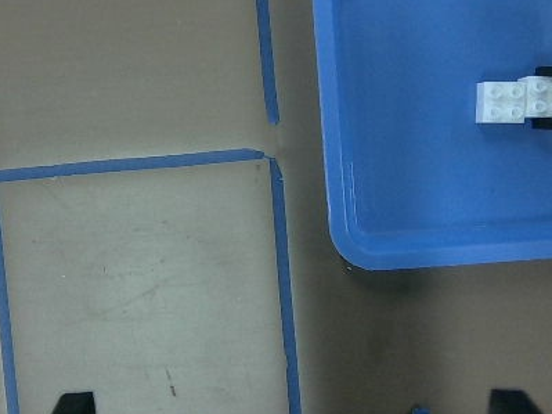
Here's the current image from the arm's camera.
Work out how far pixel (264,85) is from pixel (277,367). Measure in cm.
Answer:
23.9 cm
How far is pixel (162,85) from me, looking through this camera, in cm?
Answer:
52.7 cm
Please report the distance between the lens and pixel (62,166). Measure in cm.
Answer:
53.3 cm
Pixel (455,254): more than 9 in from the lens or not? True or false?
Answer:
true
